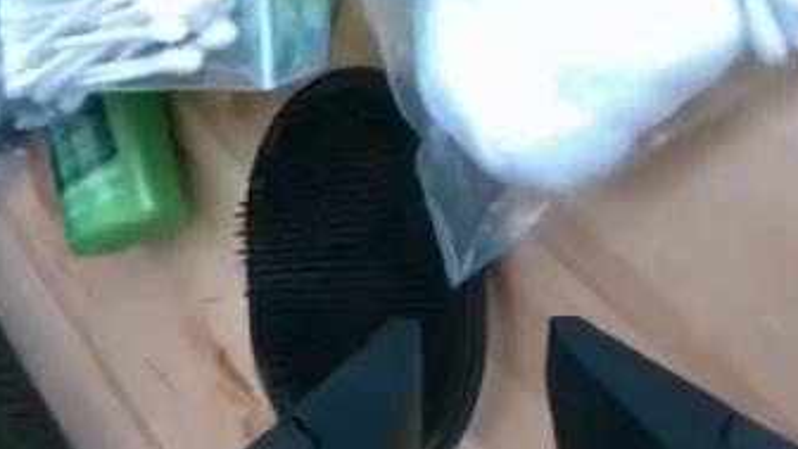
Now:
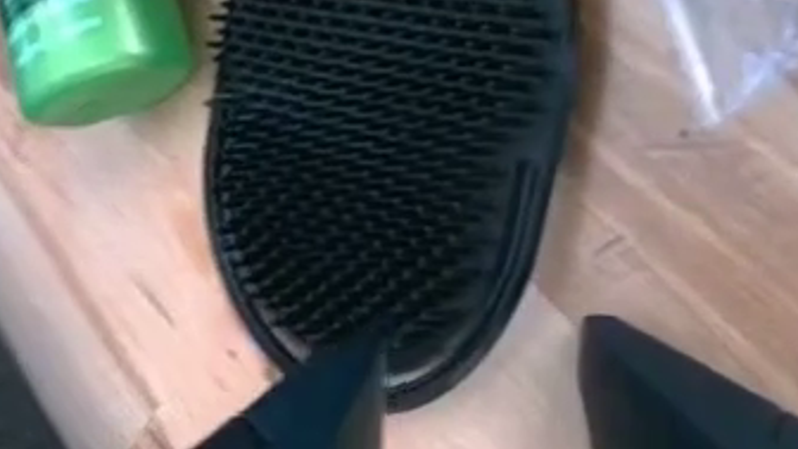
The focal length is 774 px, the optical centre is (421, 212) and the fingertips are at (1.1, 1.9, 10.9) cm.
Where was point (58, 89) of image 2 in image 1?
[98, 233]
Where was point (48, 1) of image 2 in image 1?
[92, 173]
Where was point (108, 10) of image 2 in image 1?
[132, 182]
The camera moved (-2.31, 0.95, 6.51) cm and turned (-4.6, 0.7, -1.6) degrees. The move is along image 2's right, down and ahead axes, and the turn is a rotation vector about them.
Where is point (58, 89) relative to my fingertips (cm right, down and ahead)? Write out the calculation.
In image 1: (98, 233)
Lens distortion: small
Without the rotation = (98, 233) rotated by (4.6, -0.7, 1.6) degrees = (87, 162)
Parallax in y = 162 - 89 = 73 px
Pixels from centre = 162 - 212 = -50 px
Depth = (focal length * move down - pixels from centre * move ahead) / parallax = (774 * 0.95 - (-50) * 6.51) / 73 = (735.3 - (-325.5)) / 73 = 1060.8 / 73 = 14.5 cm
Right of the camera = (x - centre x) * depth / focal length = (58 - 421) * 14.5 / 774 = -6.8 cm
Down from the camera = (y - centre y) * depth / focal length = (89 - 212) * 14.5 / 774 = -2.3 cm
Offset = (right, down, depth) - fingertips = (-6.8, -2.3, 14.5) - (1.1, 1.9, 10.9) = (-7.9, -4.2, 3.6) cm
Between the fingers? no
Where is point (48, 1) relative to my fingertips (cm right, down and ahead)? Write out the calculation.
In image 1: (92, 173)
Lens distortion: small
Without the rotation = (92, 173) rotated by (4.6, -0.7, 1.6) degrees = (80, 100)
Parallax in y = 100 - 1 = 99 px
Pixels from centre = 100 - 212 = -112 px
Depth = (focal length * move down - pixels from centre * move ahead) / parallax = (774 * 0.95 - (-112) * 6.51) / 99 = (735.3 - (-729.12)) / 99 = 1464.42 / 99 = 14.8 cm
Right of the camera = (x - centre x) * depth / focal length = (48 - 421) * 14.8 / 774 = -7.1 cm
Down from the camera = (y - centre y) * depth / focal length = (1 - 212) * 14.8 / 774 = -4.0 cm
Offset = (right, down, depth) - fingertips = (-7.1, -4.0, 14.8) - (1.1, 1.9, 10.9) = (-8.2, -5.9, 3.9) cm
Between the fingers? no
